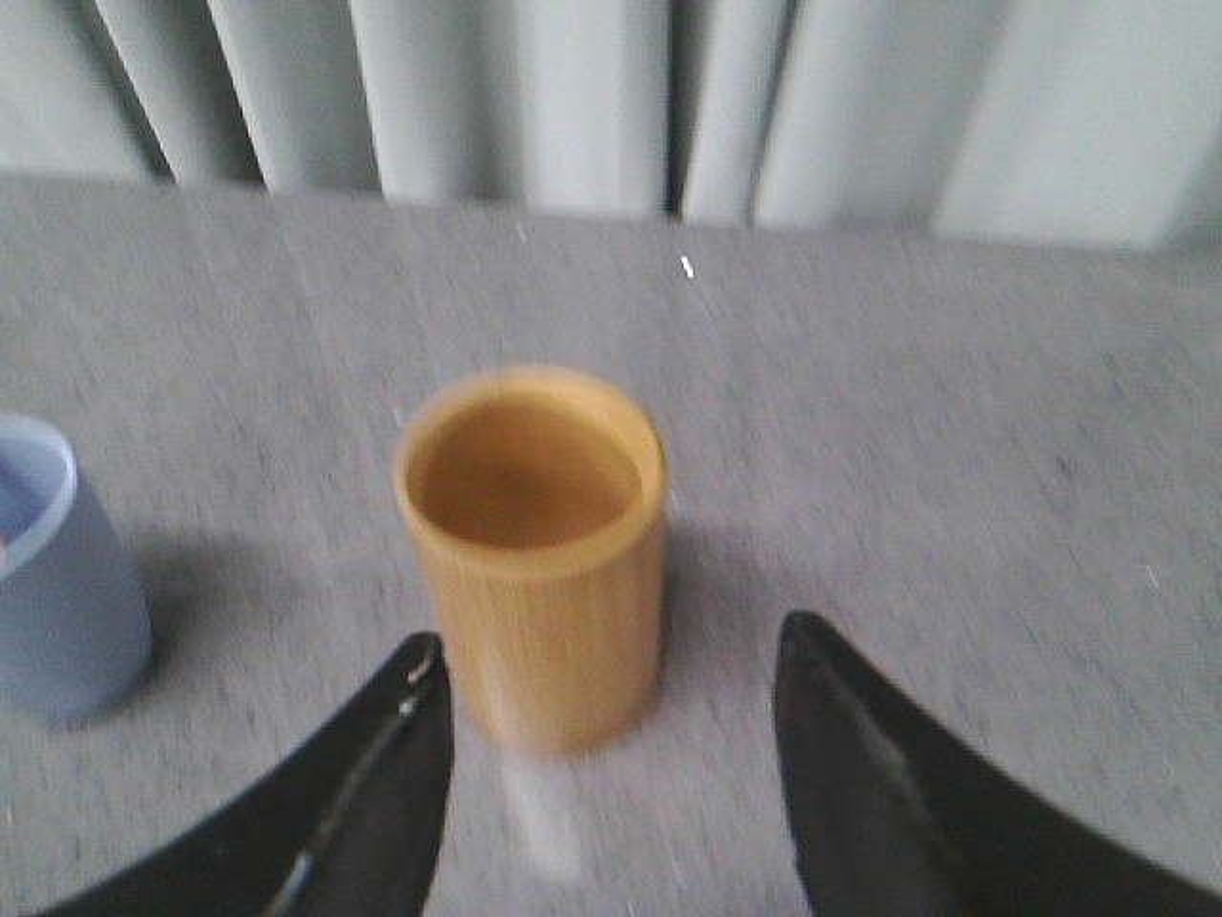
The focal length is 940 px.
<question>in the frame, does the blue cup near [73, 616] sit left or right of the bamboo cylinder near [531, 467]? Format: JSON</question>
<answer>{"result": "left"}</answer>
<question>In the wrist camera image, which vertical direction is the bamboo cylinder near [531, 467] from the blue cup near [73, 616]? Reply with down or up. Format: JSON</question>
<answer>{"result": "up"}</answer>
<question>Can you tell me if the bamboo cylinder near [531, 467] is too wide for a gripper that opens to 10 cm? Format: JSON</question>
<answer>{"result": false}</answer>
